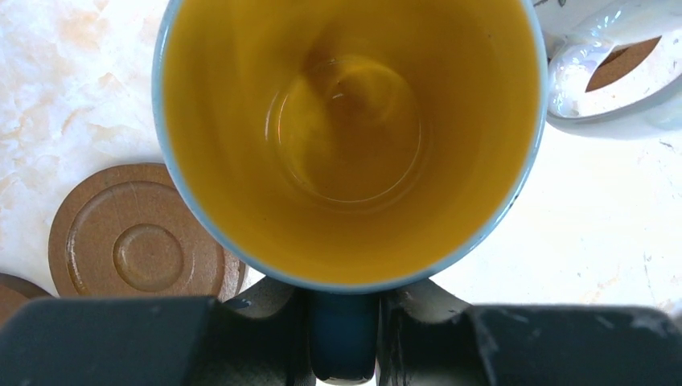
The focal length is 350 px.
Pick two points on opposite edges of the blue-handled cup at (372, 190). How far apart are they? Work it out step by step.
True span ≈ 7.2 cm
Opposite edges: (179, 190), (518, 190)
Apparent span = 518 - 179 = 339 px
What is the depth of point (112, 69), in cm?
19.3
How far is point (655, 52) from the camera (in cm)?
19.1
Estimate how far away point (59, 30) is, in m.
0.190
